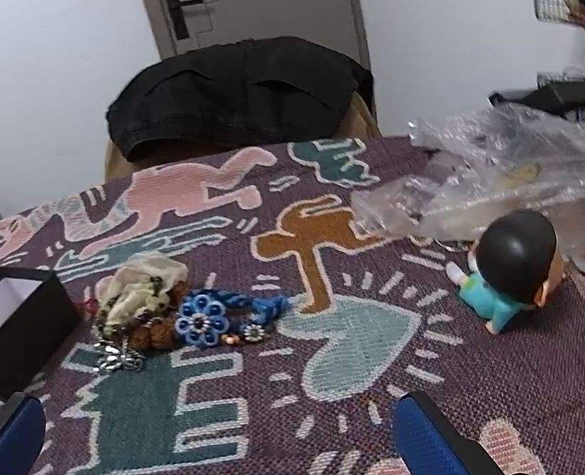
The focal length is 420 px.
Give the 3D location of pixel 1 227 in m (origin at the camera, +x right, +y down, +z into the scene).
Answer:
(-0.455, -0.026, 0.540)

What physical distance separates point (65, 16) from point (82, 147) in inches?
24.13

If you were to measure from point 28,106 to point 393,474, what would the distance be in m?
1.919

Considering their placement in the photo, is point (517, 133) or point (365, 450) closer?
point (365, 450)

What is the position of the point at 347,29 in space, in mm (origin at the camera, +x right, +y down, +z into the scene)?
(275, -921, 1679)

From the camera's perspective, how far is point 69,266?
17.48 inches

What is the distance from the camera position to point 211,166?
0.554m

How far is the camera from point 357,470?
0.205 m

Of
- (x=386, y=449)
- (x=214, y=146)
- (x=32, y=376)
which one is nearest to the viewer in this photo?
(x=386, y=449)

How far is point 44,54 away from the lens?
142.4 centimetres

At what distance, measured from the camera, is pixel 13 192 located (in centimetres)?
167.2

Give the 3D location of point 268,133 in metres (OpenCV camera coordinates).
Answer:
(-0.038, -0.179, 0.703)

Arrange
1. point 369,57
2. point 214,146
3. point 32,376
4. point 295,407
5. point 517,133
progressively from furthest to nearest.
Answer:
point 369,57, point 214,146, point 517,133, point 32,376, point 295,407

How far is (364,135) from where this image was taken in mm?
722

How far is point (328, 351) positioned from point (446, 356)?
3.37 inches

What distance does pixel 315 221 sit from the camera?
0.443 metres

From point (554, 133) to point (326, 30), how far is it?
5.131 ft

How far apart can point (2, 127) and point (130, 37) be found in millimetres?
720

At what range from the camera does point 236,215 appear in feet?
1.590

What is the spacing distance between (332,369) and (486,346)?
11.4 cm

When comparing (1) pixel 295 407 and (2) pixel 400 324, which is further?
(2) pixel 400 324

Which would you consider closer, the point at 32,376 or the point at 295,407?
the point at 295,407

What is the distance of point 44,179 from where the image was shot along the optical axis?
1.690 m
